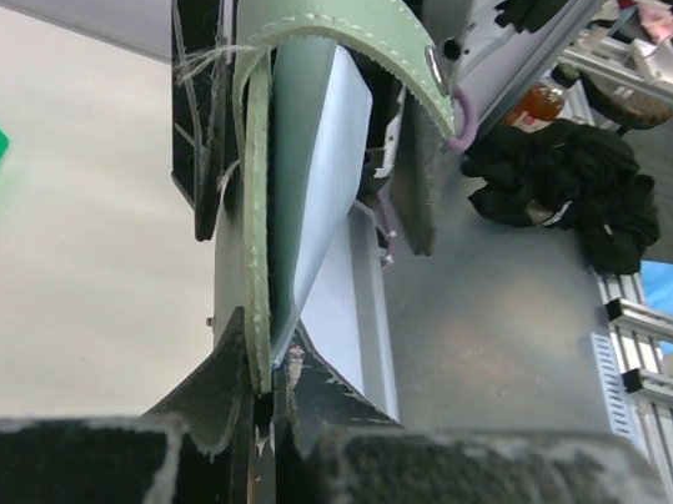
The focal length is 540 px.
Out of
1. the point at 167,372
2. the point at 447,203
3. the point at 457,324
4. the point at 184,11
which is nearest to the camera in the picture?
the point at 184,11

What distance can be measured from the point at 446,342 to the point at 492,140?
35.7cm

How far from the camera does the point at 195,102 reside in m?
0.193

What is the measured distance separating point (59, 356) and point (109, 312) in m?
0.067

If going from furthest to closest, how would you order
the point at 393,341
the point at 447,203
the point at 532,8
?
the point at 447,203, the point at 393,341, the point at 532,8

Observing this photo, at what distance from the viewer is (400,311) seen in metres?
0.701

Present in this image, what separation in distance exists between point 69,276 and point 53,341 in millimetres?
75

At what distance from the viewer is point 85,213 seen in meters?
0.593

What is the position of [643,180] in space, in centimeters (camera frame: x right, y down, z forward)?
(48.4, -11.4, 91.4)

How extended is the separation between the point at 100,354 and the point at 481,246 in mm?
555

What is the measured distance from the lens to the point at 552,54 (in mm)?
822

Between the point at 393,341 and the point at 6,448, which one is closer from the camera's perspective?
the point at 6,448

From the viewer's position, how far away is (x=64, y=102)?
2.192 feet

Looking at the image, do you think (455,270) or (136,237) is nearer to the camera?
(136,237)

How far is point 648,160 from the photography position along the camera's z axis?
3.111 m

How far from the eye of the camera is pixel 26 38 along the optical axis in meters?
0.704

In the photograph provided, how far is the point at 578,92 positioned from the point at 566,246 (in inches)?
17.45

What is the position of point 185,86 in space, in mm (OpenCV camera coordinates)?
(-60, -66, 208)

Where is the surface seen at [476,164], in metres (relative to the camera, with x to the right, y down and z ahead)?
(0.219, -0.140, 0.888)

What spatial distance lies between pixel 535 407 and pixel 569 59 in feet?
3.040

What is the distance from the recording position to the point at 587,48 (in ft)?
4.475

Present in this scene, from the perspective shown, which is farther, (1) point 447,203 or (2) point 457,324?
(1) point 447,203

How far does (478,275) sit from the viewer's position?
794 mm
